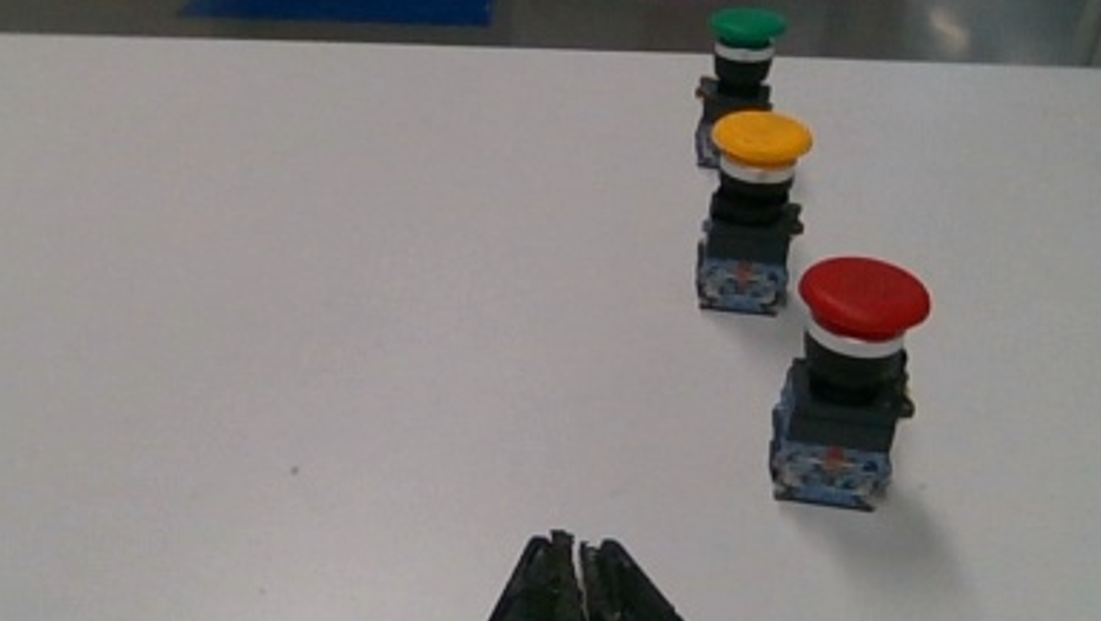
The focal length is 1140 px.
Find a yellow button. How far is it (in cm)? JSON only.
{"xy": [756, 138], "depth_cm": 44.1}
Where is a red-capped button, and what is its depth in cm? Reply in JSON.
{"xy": [859, 296], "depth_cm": 33.9}
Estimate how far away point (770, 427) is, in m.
0.408
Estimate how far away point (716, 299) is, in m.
0.474
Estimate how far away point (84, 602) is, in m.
0.342
